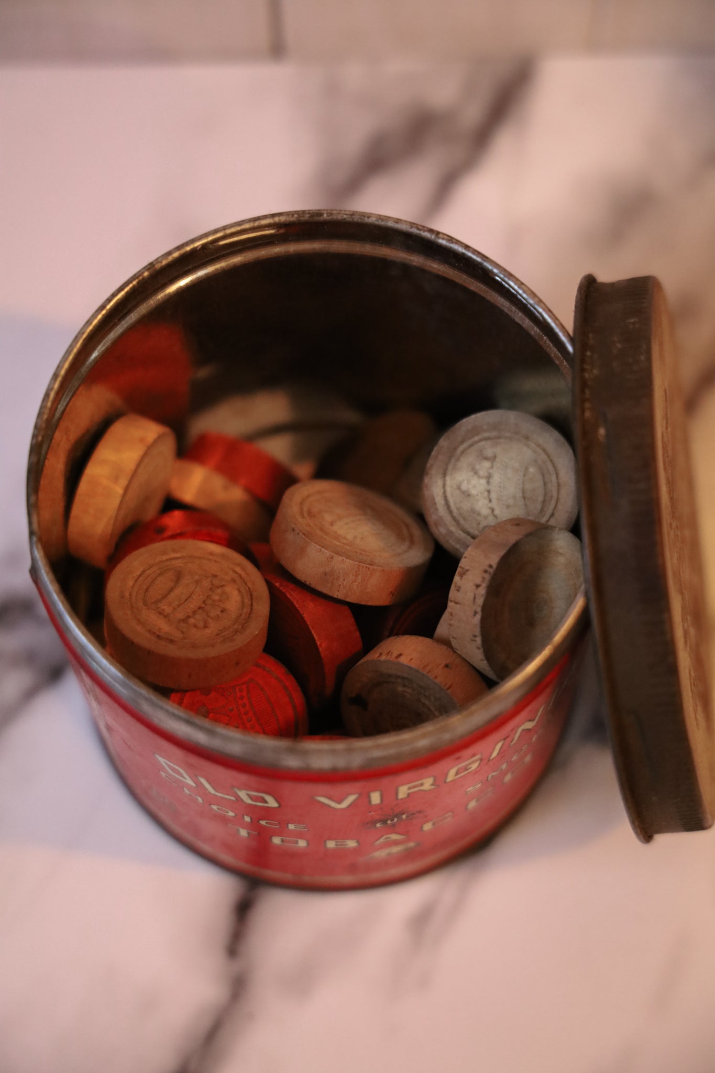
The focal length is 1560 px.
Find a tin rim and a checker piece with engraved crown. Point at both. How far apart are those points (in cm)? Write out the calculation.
Tin rim: at (216, 262), depth ≈ 31.3 cm
Checker piece with engraved crown: at (186, 613), depth ≈ 29.1 cm
Offset across the image ≈ 6.9 cm
Depth offset = 31.3 - 29.1 = 2.2 cm
Total distance = √(offset across the image² + depth offset²) = √(6.9² + 2.2²) = 7.2 cm
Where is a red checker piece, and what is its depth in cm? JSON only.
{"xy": [179, 532], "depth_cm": 31.4}
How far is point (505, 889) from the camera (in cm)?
30.5
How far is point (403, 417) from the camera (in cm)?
34.5
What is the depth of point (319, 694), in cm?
30.5
